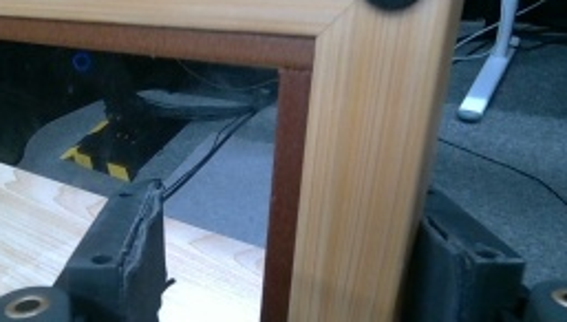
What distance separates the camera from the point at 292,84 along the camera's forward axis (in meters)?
0.073

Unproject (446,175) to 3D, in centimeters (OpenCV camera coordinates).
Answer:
(44.3, 4.1, 136.8)

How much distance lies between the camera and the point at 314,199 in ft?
0.244

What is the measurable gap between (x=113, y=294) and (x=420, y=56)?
0.054m

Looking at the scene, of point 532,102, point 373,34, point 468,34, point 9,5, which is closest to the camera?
point 373,34

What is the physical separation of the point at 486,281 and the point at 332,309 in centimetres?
2.4

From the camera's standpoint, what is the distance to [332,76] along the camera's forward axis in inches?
2.76

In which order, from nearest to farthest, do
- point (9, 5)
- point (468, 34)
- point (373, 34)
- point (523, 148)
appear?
point (373, 34) → point (9, 5) → point (523, 148) → point (468, 34)

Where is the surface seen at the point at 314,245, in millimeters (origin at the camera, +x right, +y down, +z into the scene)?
(5, 13, 76)

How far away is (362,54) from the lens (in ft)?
0.222

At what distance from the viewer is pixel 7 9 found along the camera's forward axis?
3.50 inches

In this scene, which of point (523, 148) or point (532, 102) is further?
point (532, 102)

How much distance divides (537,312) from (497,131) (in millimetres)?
1534

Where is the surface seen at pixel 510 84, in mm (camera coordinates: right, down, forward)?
(733, -246, 1654)

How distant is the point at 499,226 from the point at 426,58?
1262mm

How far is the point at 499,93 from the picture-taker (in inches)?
64.02

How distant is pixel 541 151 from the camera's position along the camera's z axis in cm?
139.4

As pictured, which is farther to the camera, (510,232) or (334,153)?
(510,232)

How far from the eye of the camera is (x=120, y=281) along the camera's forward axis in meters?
0.067

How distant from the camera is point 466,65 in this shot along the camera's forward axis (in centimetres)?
176.6

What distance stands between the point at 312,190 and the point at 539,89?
175.0 centimetres

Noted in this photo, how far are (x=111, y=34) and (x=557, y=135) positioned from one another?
1568 mm

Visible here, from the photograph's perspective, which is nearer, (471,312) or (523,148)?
(471,312)
